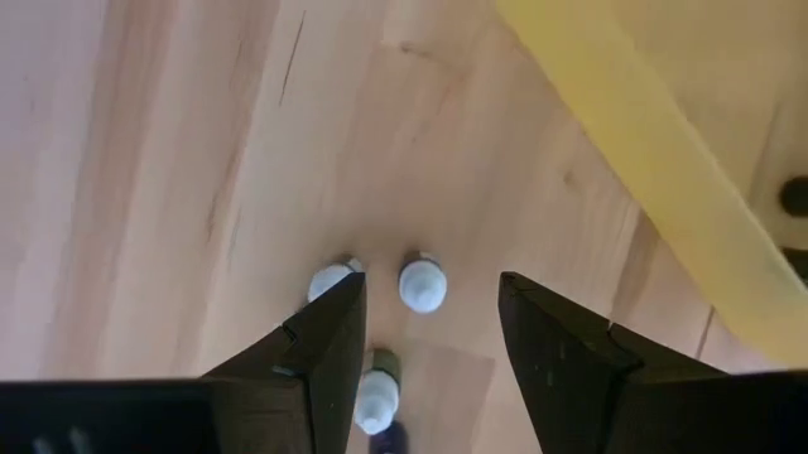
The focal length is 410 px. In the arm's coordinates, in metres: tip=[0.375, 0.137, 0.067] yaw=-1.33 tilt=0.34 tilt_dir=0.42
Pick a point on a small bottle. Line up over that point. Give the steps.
Small bottle: at (380, 390)
Spot straight below the gripper: (437, 273)
Error right in the picture ≈ -0.020 m
Error up in the picture ≈ -0.044 m
Picture right, in the arm's axes = (cos(yaw), sin(yaw)) = (cos(-1.33), sin(-1.33)) = (0.238, -0.971)
Picture up, in the arm's axes = (-sin(yaw), cos(yaw)) = (0.971, 0.238)
Move = error right · picture right + error up · picture up = -0.020 · (0.238, -0.971) + (-0.044) · (0.971, 0.238) = (-0.047, 0.009) m
New position = tip + move = (0.375, 0.137) + (-0.047, 0.009) = (0.328, 0.146) m
Length of the move = √((-0.047)² + 0.009²) = 0.048 m
Already lined up (within 0.02 m)? 0.048 ≥ 0.02, so no
